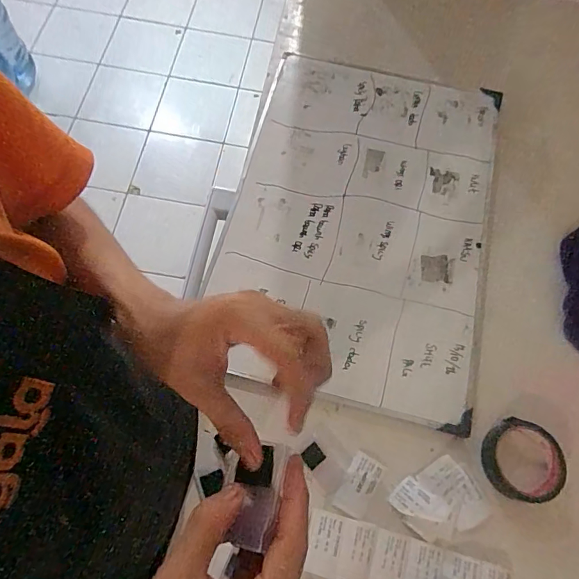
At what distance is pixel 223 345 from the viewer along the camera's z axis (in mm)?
289

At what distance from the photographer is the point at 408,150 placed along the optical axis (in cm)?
72.6

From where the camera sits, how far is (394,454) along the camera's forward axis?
55.9 centimetres

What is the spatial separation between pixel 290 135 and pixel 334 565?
0.610 meters

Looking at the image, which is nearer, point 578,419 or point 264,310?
point 264,310

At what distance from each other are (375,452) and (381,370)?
0.104m

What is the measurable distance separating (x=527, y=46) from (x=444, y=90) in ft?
0.741

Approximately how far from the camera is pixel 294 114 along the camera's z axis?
0.743 meters

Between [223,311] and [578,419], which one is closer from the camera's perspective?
[223,311]

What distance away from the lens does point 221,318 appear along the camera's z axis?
0.950 feet

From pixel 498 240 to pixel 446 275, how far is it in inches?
5.00

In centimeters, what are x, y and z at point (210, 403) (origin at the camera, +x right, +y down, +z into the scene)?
(-5.1, 7.4, 28.6)

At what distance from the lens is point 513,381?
0.641 m

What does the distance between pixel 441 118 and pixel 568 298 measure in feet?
1.154

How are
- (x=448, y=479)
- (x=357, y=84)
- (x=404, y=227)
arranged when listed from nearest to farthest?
(x=448, y=479)
(x=404, y=227)
(x=357, y=84)

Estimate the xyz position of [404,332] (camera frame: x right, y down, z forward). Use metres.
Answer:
(0.159, 0.059, 0.616)

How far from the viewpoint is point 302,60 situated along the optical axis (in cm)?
78.4

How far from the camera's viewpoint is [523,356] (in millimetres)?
647

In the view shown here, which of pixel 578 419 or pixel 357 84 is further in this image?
pixel 357 84

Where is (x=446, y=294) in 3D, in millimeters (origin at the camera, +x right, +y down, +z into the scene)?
(224, 8, 641)

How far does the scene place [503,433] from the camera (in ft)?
1.839

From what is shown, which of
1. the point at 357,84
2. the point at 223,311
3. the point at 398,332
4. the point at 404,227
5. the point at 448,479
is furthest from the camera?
the point at 357,84

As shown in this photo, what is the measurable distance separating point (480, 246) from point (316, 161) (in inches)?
11.20
